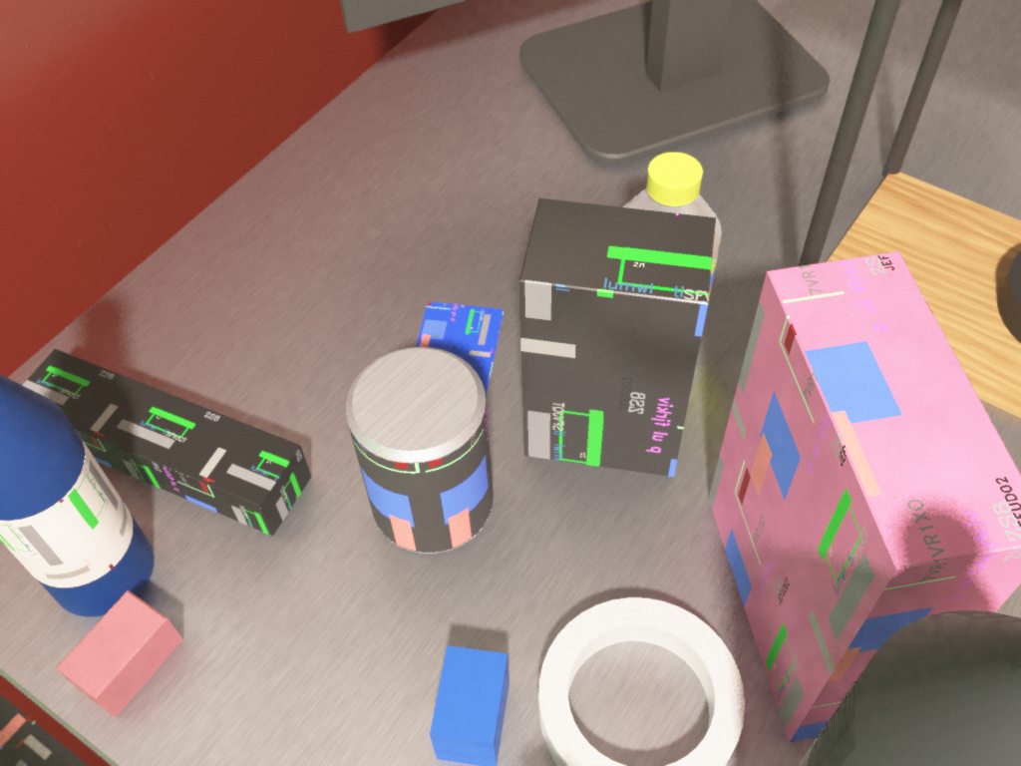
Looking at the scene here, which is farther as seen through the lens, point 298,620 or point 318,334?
point 318,334

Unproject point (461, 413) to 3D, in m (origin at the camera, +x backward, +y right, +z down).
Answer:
(-0.539, -0.026, 0.016)

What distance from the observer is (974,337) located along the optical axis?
69.0cm

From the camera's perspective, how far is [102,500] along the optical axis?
21.32 inches

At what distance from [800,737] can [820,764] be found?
0.629 feet

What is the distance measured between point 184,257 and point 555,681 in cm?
42.1

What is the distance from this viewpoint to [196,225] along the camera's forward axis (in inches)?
30.64

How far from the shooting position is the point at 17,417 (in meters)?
0.47

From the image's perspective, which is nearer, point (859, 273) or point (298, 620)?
point (859, 273)

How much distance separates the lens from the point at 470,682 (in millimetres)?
525

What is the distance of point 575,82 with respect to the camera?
850 millimetres

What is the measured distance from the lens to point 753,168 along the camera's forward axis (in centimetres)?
79.9

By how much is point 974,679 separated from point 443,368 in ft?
1.08

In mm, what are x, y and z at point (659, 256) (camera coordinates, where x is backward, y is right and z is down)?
(-525, 75, -64)

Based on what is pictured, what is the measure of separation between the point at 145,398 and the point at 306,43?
19.31 inches

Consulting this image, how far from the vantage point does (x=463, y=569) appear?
607mm
